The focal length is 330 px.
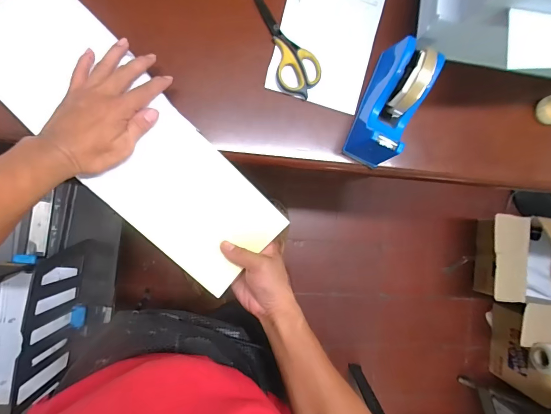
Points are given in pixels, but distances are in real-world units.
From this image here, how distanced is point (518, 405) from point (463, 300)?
1.445 ft

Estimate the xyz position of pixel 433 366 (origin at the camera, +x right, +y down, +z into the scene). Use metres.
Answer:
(0.698, 0.702, 1.435)

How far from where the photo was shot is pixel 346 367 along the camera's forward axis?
50.99 inches

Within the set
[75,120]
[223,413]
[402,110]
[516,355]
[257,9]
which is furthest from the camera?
[516,355]

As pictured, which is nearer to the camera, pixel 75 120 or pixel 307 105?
pixel 75 120

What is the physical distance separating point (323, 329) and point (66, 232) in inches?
38.22

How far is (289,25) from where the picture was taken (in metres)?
0.483

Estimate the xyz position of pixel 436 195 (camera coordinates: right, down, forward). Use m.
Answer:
(0.701, -0.050, 1.416)

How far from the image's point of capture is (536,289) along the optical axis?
1.495m

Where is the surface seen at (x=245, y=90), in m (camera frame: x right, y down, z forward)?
(-0.043, -0.169, 0.476)

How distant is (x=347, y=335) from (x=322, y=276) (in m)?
0.246

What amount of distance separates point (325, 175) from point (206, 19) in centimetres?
86.8

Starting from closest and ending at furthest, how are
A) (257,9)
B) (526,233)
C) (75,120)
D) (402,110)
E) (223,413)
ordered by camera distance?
(223,413) < (75,120) < (402,110) < (257,9) < (526,233)

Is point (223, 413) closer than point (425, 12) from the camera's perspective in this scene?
Yes

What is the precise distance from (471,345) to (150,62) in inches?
61.53

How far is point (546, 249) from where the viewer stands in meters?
1.352

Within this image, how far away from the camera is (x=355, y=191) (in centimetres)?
126.9

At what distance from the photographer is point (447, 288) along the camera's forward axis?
137.4cm

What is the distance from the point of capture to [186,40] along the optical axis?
46.0cm

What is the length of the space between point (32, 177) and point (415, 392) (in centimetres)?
169.3

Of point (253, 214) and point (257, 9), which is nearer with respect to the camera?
point (253, 214)

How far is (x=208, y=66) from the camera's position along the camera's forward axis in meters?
0.469

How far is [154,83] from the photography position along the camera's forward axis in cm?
40.4
